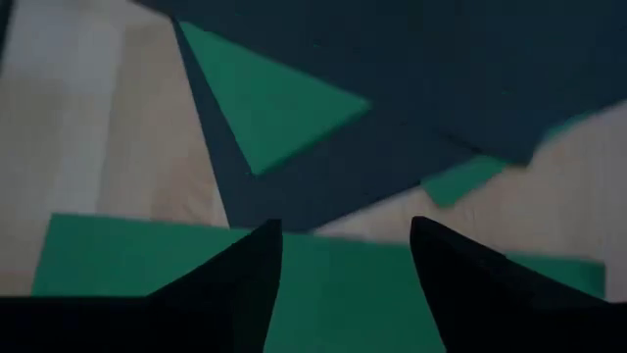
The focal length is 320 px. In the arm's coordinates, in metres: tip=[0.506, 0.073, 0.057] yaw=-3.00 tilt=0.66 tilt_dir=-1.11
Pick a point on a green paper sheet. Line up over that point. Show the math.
Green paper sheet: pixel (284, 108)
Spot straight below the gripper: (360, 241)
Offset right in the picture ≈ -0.040 m
Offset up in the picture ≈ 0.075 m
Picture right, in the arm's axes = (cos(yaw), sin(yaw)) = (cos(-3.00), sin(-3.00)) = (-0.990, -0.141)
Picture up, in the arm's axes = (-sin(yaw), cos(yaw)) = (0.141, -0.990)
Move = offset right · picture right + offset up · picture up = -0.040 · (-0.990, -0.141) + 0.075 · (0.141, -0.990) = (0.050, -0.069) m
New position = tip + move = (0.506, 0.073) + (0.050, -0.069) = (0.556, 0.004) m
Distance to move = √(0.050² + (-0.069)²) = 0.085 m
Lined up before the move (within 0.02 m)? 0.085 ≥ 0.02, so no
